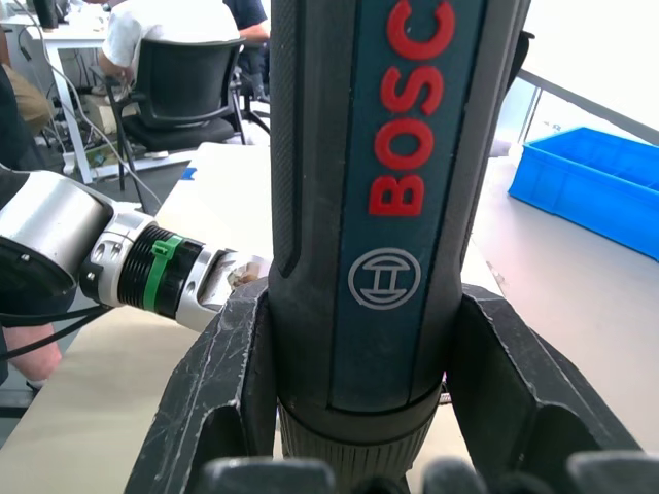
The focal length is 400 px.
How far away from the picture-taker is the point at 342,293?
0.065 metres

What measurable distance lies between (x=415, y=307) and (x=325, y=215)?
0.87 inches

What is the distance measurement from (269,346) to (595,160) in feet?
2.323

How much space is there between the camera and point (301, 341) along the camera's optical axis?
0.240 ft

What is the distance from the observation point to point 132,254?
0.257m

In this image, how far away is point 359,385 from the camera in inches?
2.91

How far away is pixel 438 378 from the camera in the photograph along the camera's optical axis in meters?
0.081

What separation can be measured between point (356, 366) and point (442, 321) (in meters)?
0.018

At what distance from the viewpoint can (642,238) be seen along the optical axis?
472 millimetres

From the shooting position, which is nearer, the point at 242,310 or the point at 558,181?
the point at 242,310

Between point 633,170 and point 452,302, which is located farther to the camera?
point 633,170

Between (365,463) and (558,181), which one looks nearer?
(365,463)

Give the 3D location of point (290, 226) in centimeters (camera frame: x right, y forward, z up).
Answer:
(-0.6, 6.5, 0.3)

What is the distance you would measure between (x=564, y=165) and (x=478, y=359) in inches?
20.96

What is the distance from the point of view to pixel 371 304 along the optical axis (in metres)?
0.066

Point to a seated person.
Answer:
(169,27)

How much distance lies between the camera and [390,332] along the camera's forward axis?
0.227 ft

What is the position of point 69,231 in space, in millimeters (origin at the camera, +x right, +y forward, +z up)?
(-162, 249, 7)
